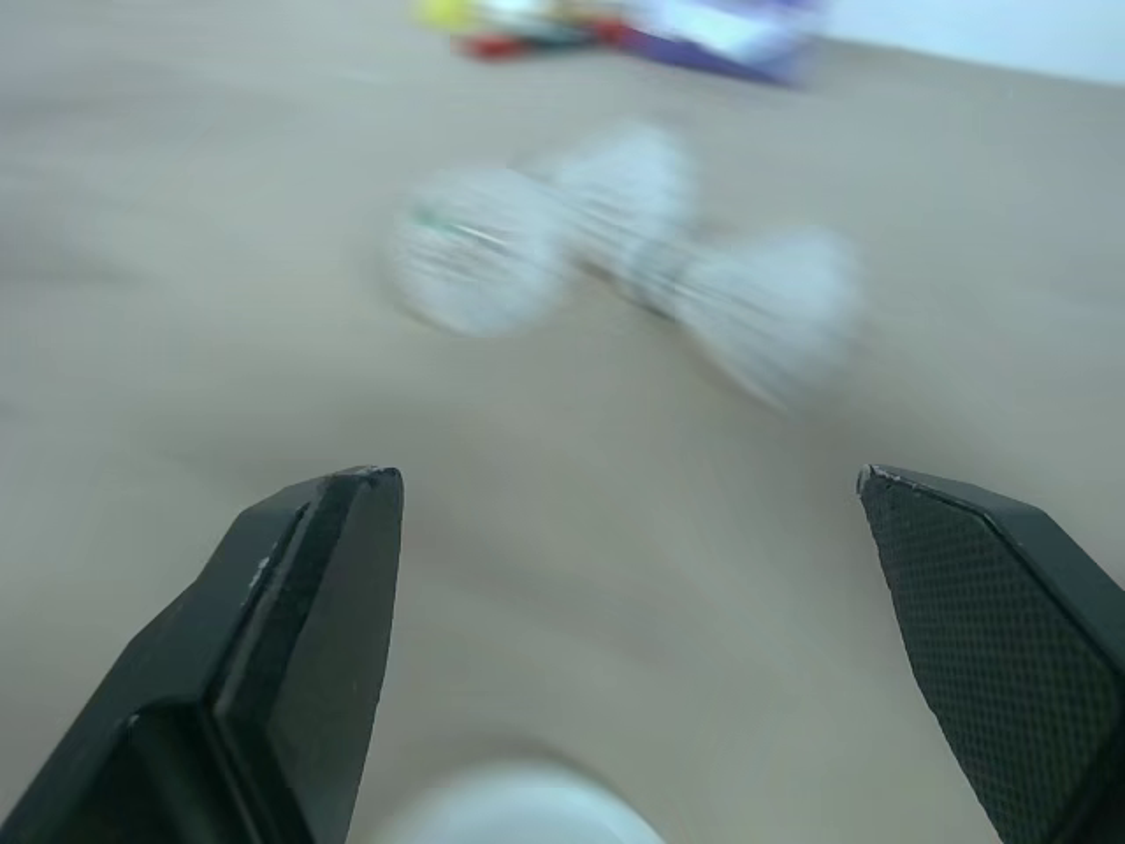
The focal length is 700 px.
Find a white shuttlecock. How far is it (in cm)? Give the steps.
Position in the image: (482, 238)
Edges: (399, 251), (565, 251)
Size in pixels = 565 - 399 = 166 px
Actual size ≈ 6.4 cm
Distance = focal length * actual size / size in pixels = 700 * 6.4 / 166 = 27.0 cm
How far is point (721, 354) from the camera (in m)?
0.241
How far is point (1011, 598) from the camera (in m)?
0.068
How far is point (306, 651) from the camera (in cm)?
6.2
